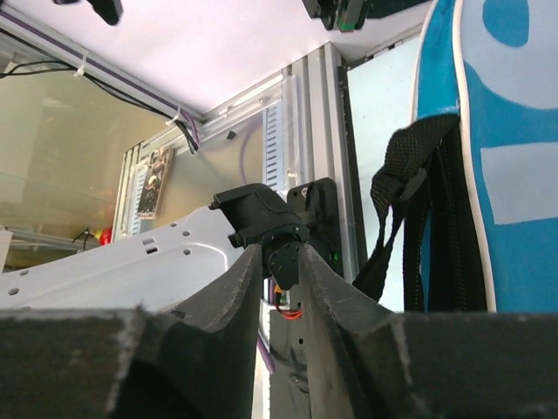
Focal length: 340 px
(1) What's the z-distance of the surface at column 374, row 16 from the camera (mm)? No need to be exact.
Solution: 178 millimeters
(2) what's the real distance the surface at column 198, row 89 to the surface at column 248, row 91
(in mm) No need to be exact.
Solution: 88 millimeters
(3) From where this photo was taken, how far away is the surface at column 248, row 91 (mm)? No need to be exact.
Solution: 586 millimeters
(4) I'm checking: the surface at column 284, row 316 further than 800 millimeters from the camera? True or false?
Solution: false
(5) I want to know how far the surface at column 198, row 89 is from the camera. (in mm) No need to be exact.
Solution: 588 millimeters
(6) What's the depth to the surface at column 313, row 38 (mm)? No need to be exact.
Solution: 494 millimeters
